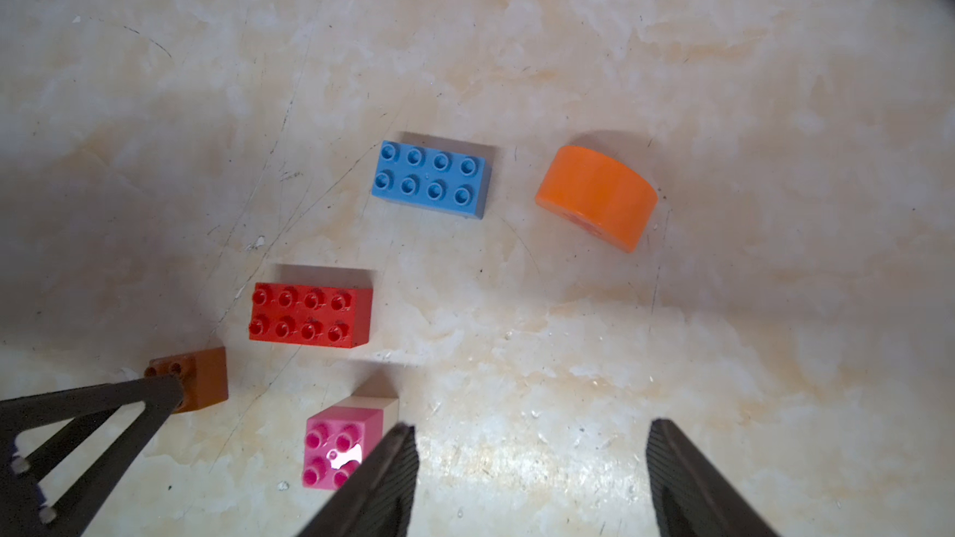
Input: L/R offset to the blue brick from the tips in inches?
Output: 2.2 inches left
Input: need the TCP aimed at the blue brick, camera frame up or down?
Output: up
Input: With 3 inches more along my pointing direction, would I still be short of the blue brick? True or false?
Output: true
